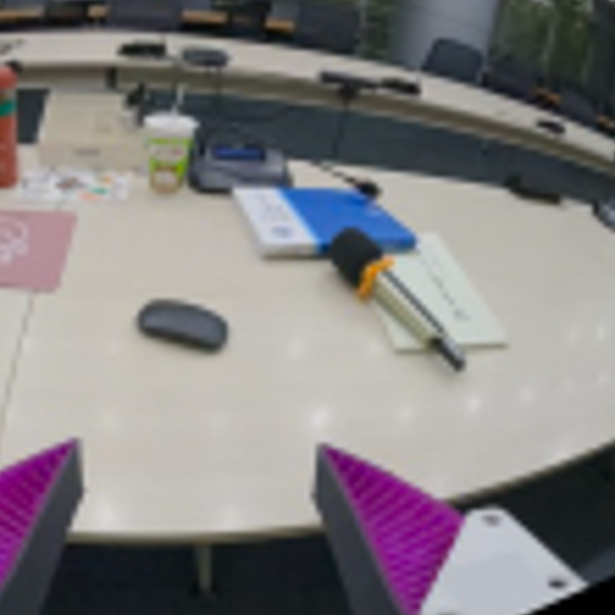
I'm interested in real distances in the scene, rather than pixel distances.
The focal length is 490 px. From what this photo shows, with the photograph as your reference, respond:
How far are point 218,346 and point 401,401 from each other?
0.760ft

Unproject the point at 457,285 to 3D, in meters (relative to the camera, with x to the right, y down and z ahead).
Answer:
(0.257, -0.033, 0.798)

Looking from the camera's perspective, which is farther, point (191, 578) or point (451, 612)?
point (191, 578)

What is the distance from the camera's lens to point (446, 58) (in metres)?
3.456

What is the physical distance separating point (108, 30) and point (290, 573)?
9.229ft

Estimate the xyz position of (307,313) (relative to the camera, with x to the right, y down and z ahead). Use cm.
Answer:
(0.1, 0.8, 66.8)

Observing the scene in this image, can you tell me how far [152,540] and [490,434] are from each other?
0.412 m

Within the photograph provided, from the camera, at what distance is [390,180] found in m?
1.148

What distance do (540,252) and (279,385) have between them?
0.794 metres

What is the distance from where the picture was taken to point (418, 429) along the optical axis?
0.550 metres

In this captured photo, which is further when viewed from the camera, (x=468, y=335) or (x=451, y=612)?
(x=468, y=335)

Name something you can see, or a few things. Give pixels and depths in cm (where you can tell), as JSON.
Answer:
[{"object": "pale box", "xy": [96, 130], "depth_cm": 86.2}, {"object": "blue book", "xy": [357, 224]}, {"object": "white table", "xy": [108, 401], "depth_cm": 46.9}, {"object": "dark grey mouse", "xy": [180, 329], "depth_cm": 55.5}]

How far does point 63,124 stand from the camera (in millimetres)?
845

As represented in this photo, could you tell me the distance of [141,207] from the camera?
78.8 centimetres

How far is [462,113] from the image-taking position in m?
2.189

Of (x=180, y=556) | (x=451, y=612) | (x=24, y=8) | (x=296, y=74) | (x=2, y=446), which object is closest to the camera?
(x=451, y=612)

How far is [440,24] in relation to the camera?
3.621m

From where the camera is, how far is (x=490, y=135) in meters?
2.307
